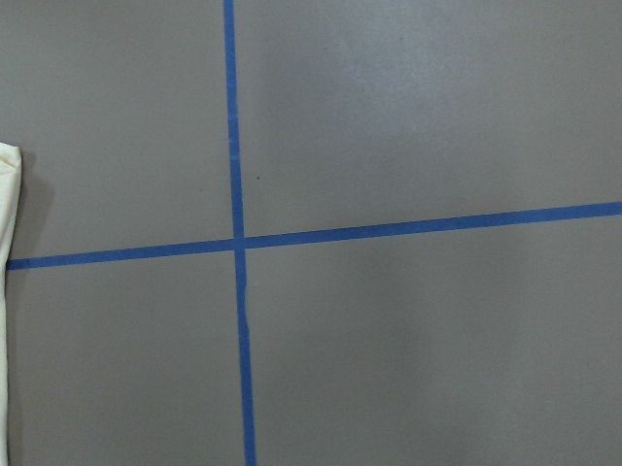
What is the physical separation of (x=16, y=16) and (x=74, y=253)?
0.26 meters

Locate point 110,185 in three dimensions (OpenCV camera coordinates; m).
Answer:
(-0.190, -0.043, 0.423)

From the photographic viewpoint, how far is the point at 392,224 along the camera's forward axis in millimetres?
373

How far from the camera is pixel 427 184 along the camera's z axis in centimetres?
37.2

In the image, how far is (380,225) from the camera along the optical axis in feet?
1.23

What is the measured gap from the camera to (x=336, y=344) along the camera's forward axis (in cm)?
37.0

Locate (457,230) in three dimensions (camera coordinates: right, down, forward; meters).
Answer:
(0.117, -0.001, 0.363)

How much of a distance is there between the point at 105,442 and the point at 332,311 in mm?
233

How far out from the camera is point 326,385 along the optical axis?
0.37 metres

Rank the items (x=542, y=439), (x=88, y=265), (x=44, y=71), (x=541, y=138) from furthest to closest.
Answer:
(x=44, y=71), (x=88, y=265), (x=541, y=138), (x=542, y=439)

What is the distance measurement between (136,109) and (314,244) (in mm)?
216

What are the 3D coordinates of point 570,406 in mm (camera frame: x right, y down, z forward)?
(193, 131, 334)

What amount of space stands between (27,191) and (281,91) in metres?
0.27

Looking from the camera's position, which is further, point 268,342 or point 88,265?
point 88,265

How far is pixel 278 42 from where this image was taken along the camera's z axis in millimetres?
410

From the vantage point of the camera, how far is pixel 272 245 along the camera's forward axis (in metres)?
0.39

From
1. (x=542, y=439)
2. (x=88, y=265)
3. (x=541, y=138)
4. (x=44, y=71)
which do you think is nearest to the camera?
(x=542, y=439)

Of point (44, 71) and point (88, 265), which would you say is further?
point (44, 71)

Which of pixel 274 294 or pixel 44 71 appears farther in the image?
pixel 44 71

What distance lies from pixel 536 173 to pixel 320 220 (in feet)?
0.58

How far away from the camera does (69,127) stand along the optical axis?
0.44 metres

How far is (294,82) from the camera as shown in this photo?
0.40m

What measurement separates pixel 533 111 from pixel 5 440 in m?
0.55
